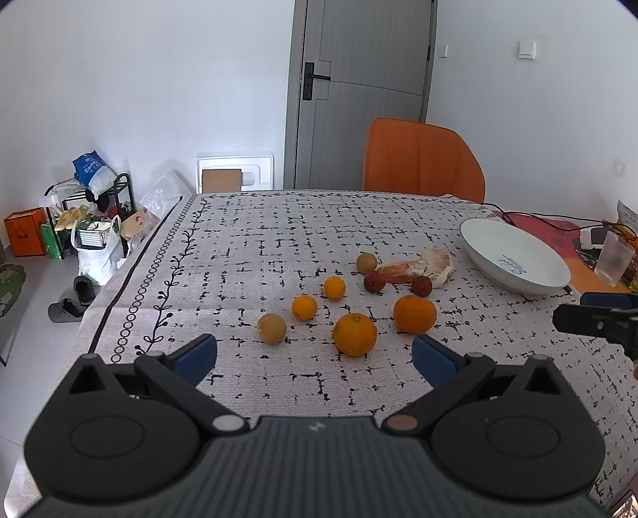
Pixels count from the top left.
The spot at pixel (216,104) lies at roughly 145.3 cm from the camera.
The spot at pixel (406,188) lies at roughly 87.5 cm from the camera.
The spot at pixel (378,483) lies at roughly 4.2 cm from the camera.
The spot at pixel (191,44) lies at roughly 121.7 cm from the camera.
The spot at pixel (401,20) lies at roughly 128.5 cm from the camera.
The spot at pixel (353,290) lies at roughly 33.5 cm from the camera.
